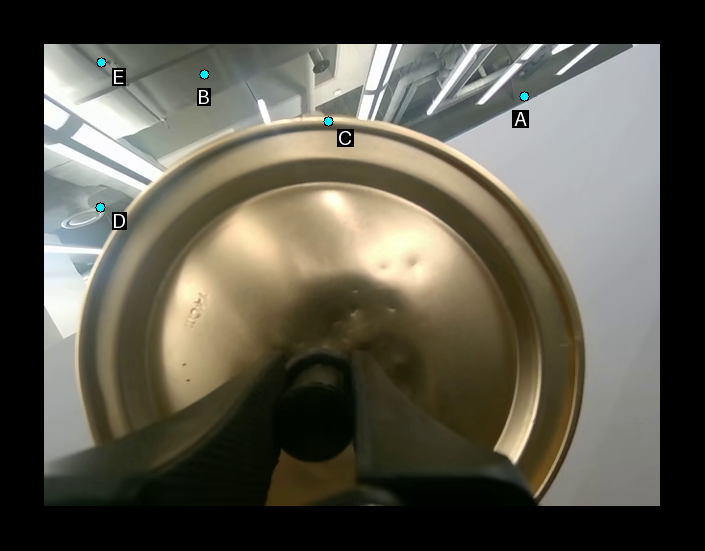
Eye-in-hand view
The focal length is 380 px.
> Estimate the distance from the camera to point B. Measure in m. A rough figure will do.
Point B sits 3.1 m from the camera.
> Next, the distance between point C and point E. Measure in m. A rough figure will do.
A string stretched from point C to point E would measure 3.5 m.
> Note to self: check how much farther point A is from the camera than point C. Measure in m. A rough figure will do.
Relative to point C, point A is further back by 4.3 m.
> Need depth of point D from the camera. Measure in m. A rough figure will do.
The photo places point D at a depth of 3.7 m.
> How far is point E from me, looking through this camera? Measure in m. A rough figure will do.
Point E has a depth from the camera of 2.7 m.
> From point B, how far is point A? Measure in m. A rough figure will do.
Measured in 3D, the distance from point B to point A is 3.6 m.
